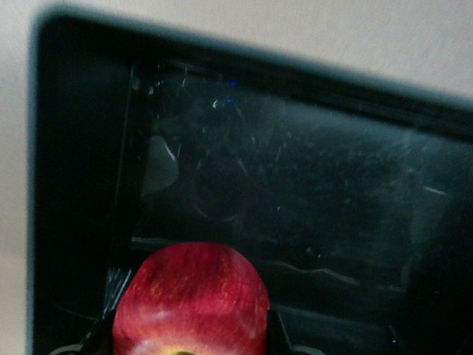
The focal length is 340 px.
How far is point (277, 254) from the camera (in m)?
0.259
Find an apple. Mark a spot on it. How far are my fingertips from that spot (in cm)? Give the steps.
Where the fingertips would meet: pixel (193, 337), depth ≈ 16.4 cm
Apple: pixel (189, 323), depth ≈ 12.5 cm
Ahead = object depth - fingertip depth = 12.5 - 16.4 = -3.9 cm
Right of the fingertips ≈ 0.1 cm
Down from the fingertips ≈ -2.0 cm
Distance = sqrt(ahead^2 + right^2 + down^2) = sqrt((-3.9)^2 + 0.1^2 + (-2.0)^2) = 4.4 cm
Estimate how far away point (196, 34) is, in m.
0.210
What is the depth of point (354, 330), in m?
0.278
